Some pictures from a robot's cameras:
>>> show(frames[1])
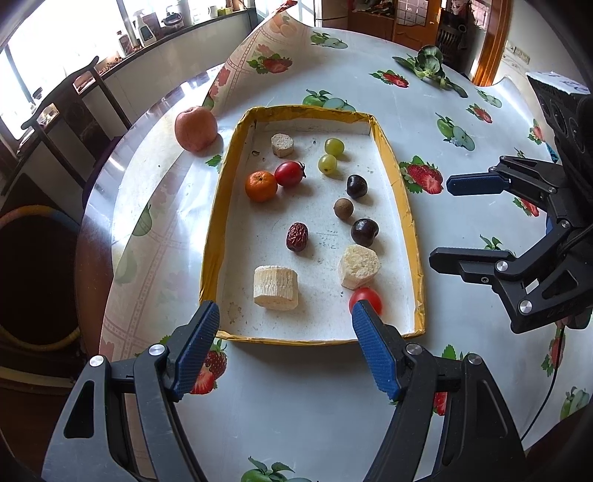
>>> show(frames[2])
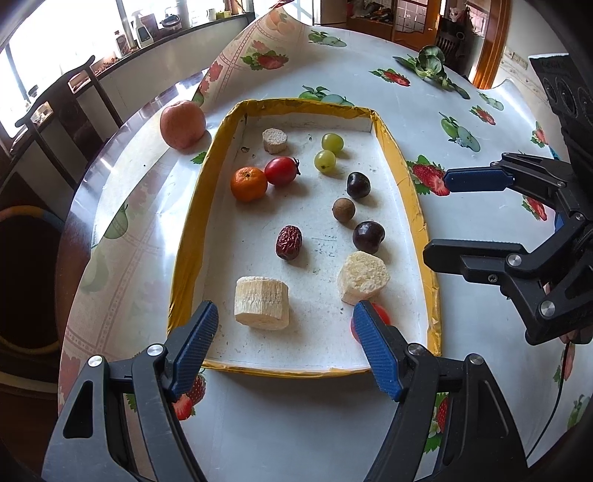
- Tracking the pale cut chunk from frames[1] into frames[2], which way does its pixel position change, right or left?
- left
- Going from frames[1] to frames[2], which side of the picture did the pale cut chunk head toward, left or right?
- left
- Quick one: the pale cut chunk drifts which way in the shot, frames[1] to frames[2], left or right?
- left
